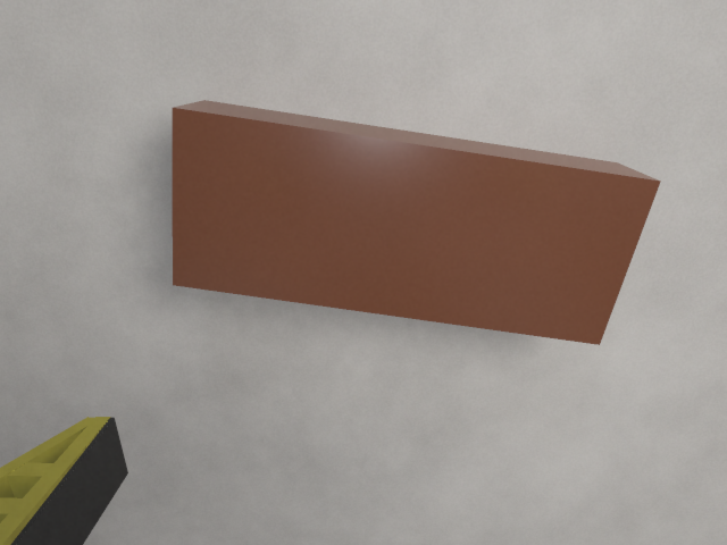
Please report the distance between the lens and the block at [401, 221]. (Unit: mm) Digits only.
150
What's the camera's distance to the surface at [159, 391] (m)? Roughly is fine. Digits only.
0.21
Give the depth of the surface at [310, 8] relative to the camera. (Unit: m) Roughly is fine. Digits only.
0.15
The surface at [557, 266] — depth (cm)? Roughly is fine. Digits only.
15
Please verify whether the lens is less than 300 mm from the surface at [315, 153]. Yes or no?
yes
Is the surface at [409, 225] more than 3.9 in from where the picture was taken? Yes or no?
yes
